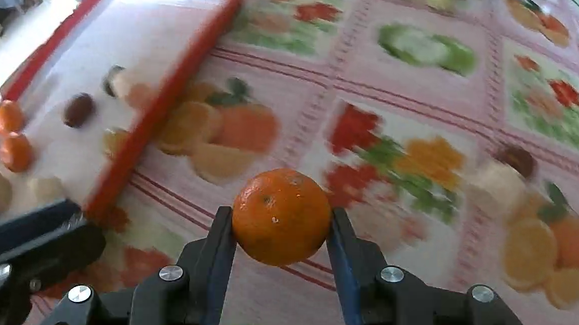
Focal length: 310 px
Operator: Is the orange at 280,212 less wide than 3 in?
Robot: Yes.
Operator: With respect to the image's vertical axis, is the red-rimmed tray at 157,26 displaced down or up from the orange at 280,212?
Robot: Up.
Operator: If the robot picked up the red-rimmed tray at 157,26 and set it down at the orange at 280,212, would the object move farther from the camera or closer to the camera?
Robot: Closer.
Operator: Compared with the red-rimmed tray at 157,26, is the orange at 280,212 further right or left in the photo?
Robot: Right.
